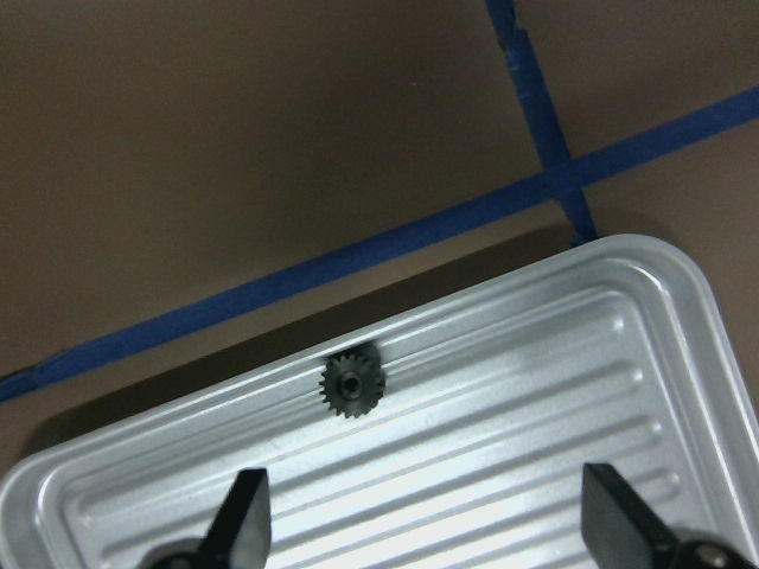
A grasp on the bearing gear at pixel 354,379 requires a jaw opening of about 2.2cm.
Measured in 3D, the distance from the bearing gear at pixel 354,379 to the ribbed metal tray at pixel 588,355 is 8.3cm.
